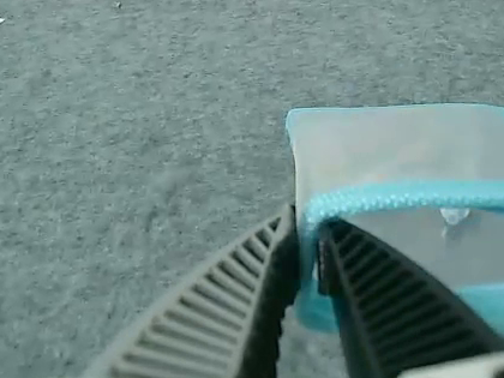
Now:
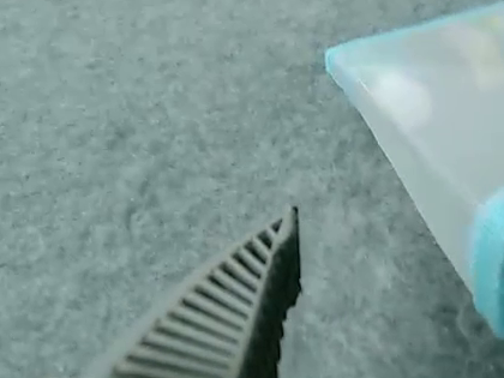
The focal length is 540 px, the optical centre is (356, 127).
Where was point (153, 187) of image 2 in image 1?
[177, 197]
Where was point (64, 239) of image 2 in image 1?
[82, 229]
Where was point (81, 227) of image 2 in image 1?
[101, 221]
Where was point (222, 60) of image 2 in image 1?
[263, 93]
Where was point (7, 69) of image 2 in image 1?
[58, 61]
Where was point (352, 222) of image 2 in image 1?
hidden
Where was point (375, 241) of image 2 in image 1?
hidden
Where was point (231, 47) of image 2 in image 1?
[273, 82]
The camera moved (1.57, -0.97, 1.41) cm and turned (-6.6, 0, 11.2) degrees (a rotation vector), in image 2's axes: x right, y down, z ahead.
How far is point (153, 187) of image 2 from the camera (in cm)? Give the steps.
In image 1: (177, 197)
Lens distortion: small
Without the rotation = (177, 197) rotated by (6.6, 0, -11.2) degrees = (190, 168)
Shift in x = 190 - 153 = 37 px
Pixels from centre = 190 - 356 = -166 px
Depth = (focal length * move right - pixels from centre * move ahead) / shift = (540 * 1.57 - (-166) * 1.41) / 37 = (847.8 - (-234.06)) / 37 = 1081.86 / 37 = 29.2 cm
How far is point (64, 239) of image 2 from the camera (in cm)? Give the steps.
In image 1: (82, 229)
Lens distortion: small
Without the rotation = (82, 229) rotated by (6.6, 0, -11.2) degrees = (106, 216)
Shift in x = 106 - 64 = 42 px
Pixels from centre = 106 - 356 = -250 px
Depth = (focal length * move right - pixels from centre * move ahead) / shift = (540 * 1.57 - (-250) * 1.41) / 42 = (847.8 - (-352.5)) / 42 = 1200.3 / 42 = 28.6 cm
